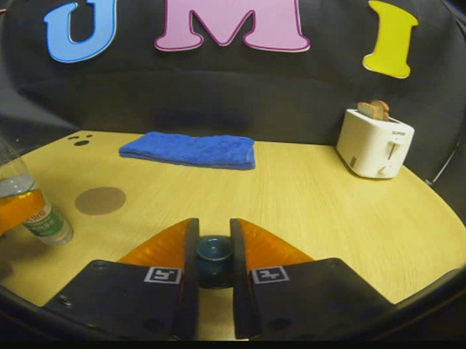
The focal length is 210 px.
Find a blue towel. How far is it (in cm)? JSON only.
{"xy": [187, 151], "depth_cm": 56.1}
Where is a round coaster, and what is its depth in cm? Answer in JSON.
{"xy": [99, 200], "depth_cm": 35.6}
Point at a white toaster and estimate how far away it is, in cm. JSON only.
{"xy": [375, 143], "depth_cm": 40.0}
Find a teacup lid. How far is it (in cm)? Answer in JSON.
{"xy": [214, 250], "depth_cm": 10.6}
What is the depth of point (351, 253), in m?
0.22
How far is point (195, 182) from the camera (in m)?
0.44
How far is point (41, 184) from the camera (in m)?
0.37
